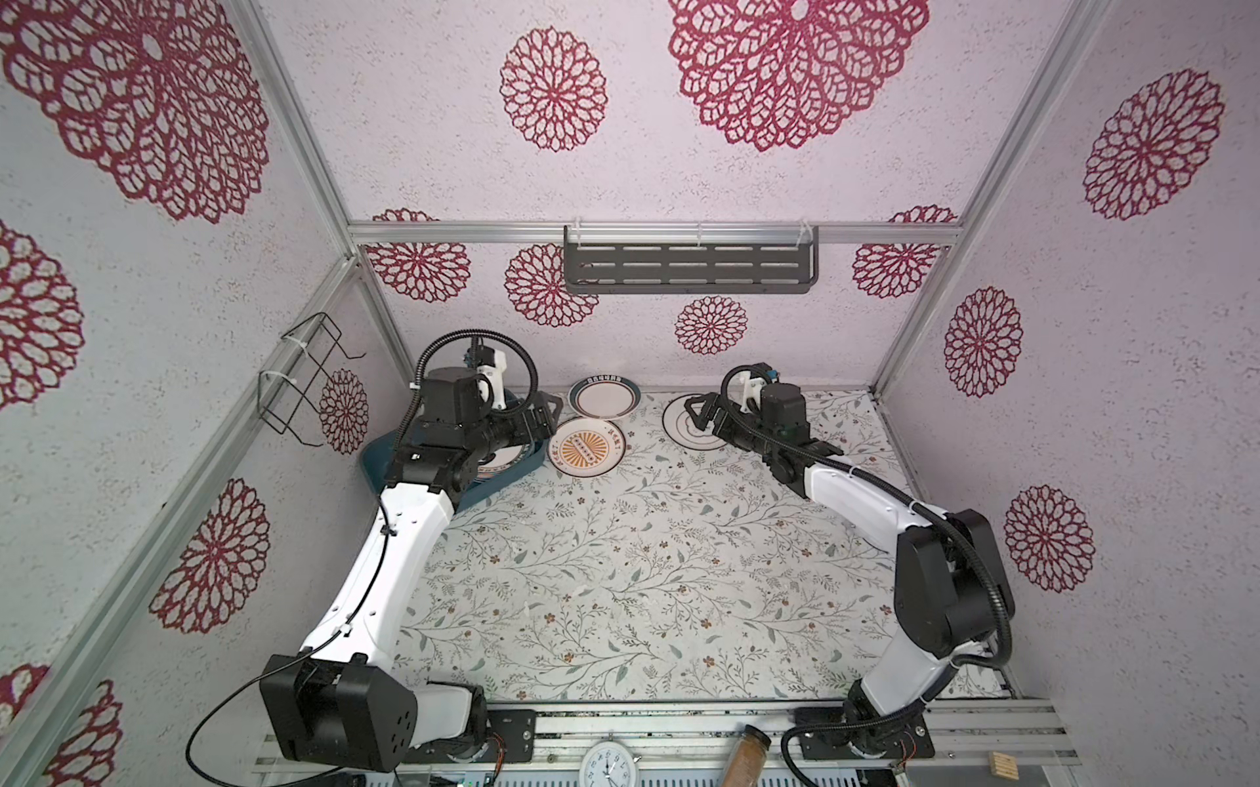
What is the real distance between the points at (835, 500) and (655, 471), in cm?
50.3
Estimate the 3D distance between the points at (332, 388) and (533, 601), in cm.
55.9
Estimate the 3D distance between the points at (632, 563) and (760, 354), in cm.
62.2
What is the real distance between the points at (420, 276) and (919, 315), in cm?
109.8
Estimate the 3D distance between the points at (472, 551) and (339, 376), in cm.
43.3
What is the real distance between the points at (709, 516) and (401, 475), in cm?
65.2
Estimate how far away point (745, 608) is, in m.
0.890
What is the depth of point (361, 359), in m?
0.899
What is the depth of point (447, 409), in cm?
56.3
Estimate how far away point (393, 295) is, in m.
1.074
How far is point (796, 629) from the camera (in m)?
0.866
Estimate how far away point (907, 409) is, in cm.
124.0
